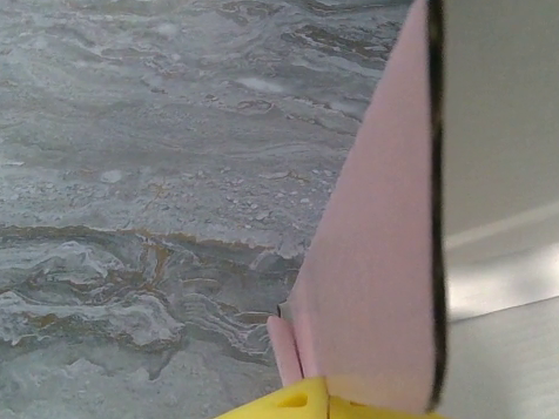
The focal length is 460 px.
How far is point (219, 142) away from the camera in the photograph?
0.261 metres

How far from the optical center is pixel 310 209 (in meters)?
0.222

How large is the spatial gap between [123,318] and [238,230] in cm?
6.1

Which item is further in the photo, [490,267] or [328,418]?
[490,267]

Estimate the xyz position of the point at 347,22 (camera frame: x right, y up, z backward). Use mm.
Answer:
(54, 149, -370)

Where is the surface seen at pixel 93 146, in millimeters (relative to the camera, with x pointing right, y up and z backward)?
(-101, 34, -261)

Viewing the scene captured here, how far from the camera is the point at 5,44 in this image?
0.352 m

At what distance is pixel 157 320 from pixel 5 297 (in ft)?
0.210

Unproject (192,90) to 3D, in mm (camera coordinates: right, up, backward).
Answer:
(-55, 75, -300)

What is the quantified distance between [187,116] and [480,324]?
19.7 cm

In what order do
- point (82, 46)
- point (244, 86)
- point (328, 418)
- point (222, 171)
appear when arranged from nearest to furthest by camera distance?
point (328, 418)
point (222, 171)
point (244, 86)
point (82, 46)

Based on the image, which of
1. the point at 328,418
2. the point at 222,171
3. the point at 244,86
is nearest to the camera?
the point at 328,418

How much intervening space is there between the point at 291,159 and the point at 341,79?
3.59 inches

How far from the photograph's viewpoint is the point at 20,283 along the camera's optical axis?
19.6 centimetres

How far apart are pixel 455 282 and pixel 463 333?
0.80 inches

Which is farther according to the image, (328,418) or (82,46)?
(82,46)

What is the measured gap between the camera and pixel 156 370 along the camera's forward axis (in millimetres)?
166

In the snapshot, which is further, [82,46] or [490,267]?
[82,46]

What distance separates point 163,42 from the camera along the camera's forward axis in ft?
1.146

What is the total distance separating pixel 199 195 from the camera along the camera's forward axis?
0.756ft

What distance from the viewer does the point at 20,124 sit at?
278 millimetres

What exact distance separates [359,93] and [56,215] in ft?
0.614

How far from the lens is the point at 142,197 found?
9.07 inches
